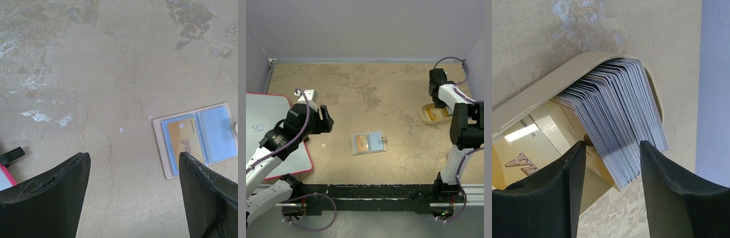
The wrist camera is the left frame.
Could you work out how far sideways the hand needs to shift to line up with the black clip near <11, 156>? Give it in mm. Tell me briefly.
Just about 162 mm left.
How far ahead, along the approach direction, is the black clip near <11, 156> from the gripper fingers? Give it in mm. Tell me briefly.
Approx. 67 mm.
